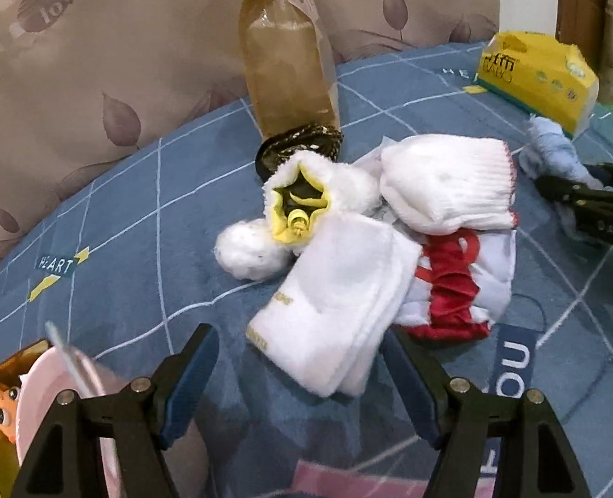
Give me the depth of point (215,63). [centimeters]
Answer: Estimated at 30.3 centimeters.
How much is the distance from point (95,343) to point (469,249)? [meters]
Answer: They're about 0.276 meters apart.
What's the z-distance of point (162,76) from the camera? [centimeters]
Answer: About 28.7 centimeters.
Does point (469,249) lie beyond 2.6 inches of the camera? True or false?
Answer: True.
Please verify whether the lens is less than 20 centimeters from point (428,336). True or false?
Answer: True.
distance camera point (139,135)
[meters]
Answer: Its depth is about 0.332 meters.
